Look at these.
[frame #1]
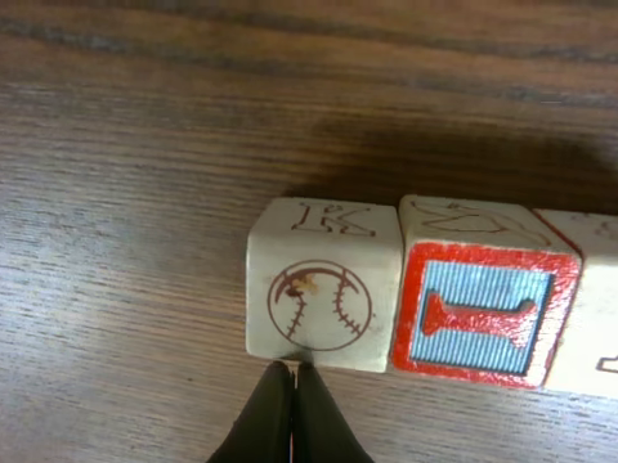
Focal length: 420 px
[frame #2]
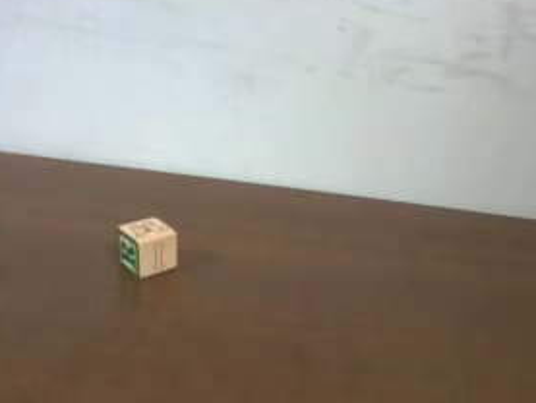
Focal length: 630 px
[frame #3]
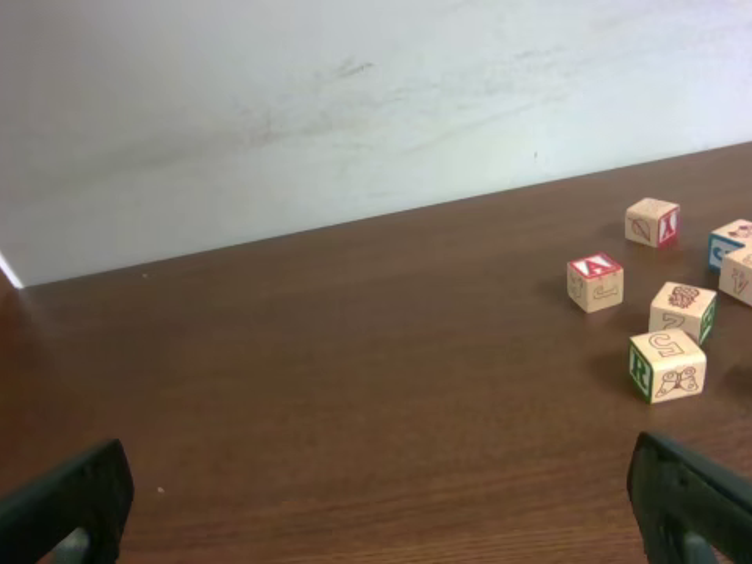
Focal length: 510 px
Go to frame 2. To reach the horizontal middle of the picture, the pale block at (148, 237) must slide right.
